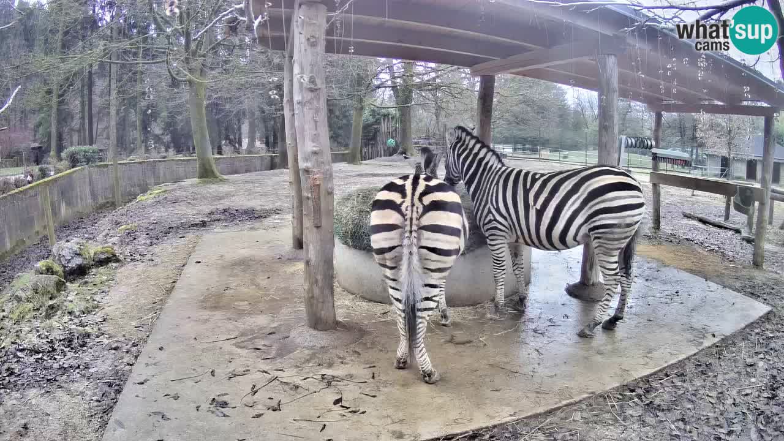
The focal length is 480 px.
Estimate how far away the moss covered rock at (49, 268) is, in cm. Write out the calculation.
Endpoints: (34, 266), (63, 272)
Actual size ≈ 38.6 cm
Size in the image = √((63 − 34)² + (272 − 266)²) = 30 px
Distance = focal length × actual size / size in the image = 480 × 38.6 / 30 = 617.6 cm
